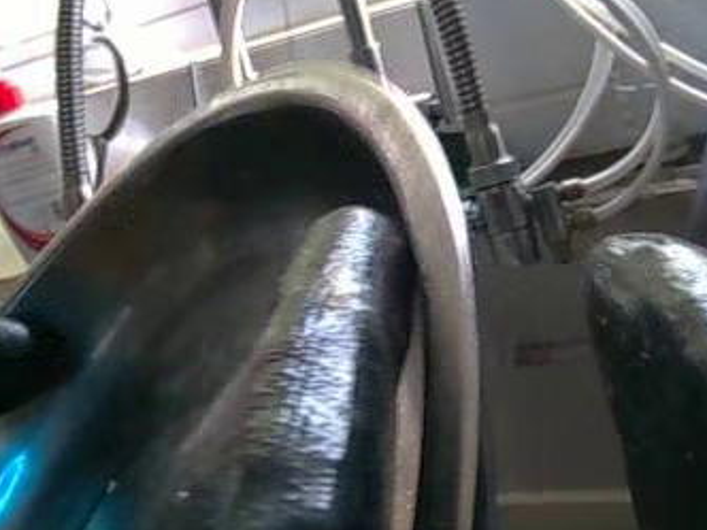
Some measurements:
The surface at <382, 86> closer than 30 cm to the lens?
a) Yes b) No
a
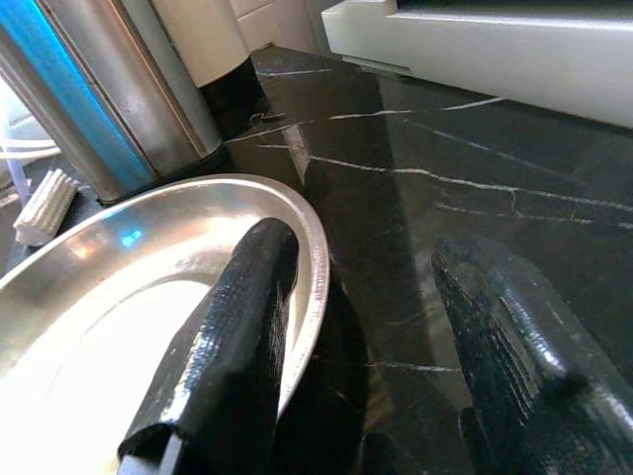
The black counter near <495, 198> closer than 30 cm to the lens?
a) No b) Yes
b
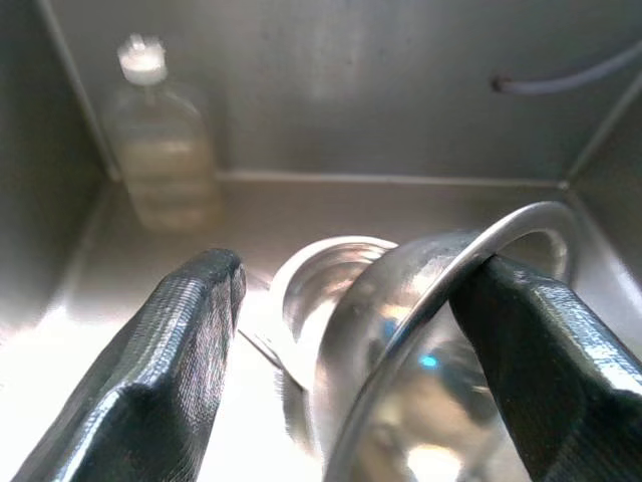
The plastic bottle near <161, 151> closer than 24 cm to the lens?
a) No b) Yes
a
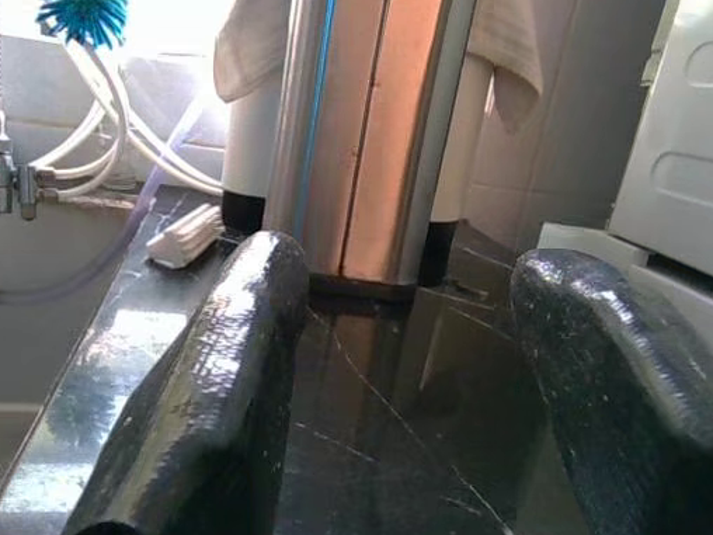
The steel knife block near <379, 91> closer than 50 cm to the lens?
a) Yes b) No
a
